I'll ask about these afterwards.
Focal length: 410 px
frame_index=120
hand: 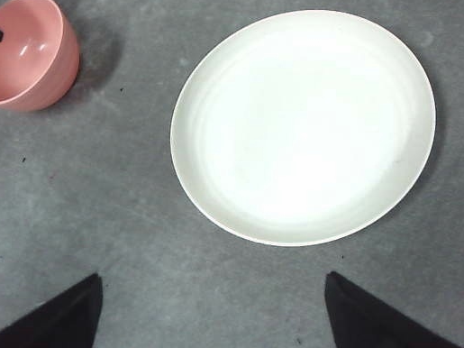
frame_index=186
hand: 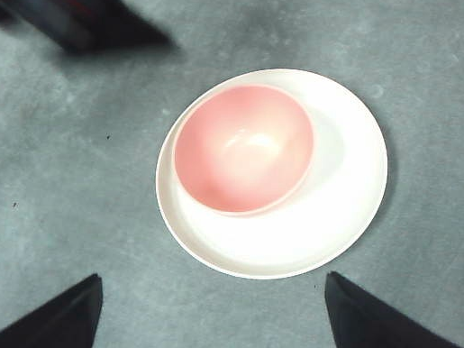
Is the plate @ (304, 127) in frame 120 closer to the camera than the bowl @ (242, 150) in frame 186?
yes
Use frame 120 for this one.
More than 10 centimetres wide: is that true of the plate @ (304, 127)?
yes
